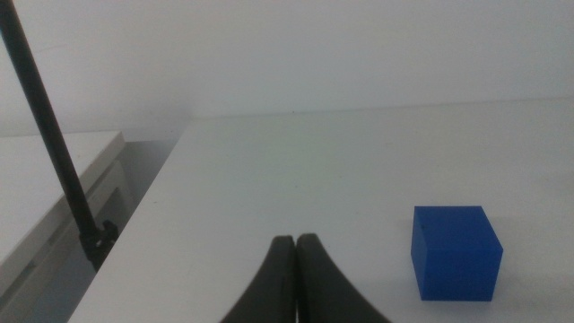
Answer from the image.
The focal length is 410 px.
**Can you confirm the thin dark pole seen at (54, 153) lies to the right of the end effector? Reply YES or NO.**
NO.

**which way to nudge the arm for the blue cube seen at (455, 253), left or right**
Right.

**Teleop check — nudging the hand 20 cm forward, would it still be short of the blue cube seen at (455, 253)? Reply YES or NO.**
NO.

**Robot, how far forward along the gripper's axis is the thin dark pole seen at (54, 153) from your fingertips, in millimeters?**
287 mm.

